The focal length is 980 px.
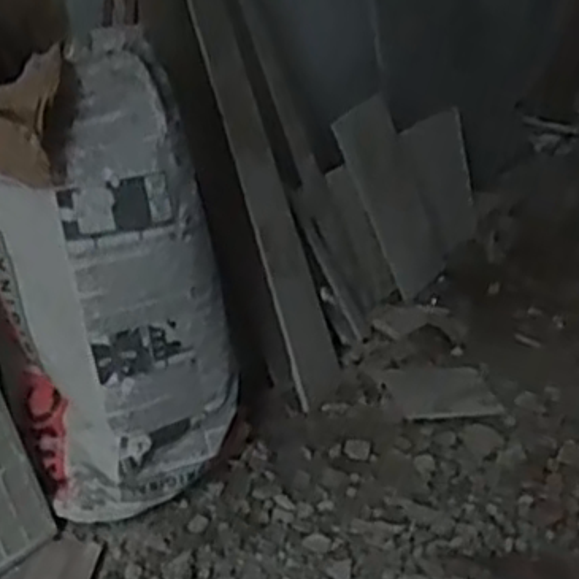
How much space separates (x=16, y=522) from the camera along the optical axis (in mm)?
940

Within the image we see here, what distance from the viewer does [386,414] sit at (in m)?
1.18

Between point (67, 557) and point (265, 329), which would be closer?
point (67, 557)

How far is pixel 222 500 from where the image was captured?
1.04 metres

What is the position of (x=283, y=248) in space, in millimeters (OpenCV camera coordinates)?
(-8, -51, 1253)

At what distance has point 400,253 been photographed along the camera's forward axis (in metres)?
1.49

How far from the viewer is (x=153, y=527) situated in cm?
99.4

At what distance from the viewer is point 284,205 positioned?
128.0 centimetres

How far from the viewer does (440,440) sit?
1.14 metres

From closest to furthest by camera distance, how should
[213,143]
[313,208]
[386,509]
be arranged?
[386,509], [213,143], [313,208]

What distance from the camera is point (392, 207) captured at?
1484 mm

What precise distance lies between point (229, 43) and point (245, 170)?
15.7 cm

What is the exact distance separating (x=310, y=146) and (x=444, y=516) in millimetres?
568

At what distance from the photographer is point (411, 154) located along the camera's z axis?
1.51 meters

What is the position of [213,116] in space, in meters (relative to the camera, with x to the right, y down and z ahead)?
(-0.093, -0.208, 1.209)

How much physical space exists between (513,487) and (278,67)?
631mm

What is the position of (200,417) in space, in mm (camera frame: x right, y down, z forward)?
(-93, 134, 1020)

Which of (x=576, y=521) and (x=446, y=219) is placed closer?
(x=576, y=521)

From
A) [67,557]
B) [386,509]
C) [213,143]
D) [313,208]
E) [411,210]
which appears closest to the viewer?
[67,557]

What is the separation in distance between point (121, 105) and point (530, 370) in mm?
647

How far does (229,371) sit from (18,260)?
248 mm

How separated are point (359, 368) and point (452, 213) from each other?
0.41 meters

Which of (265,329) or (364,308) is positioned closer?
(265,329)
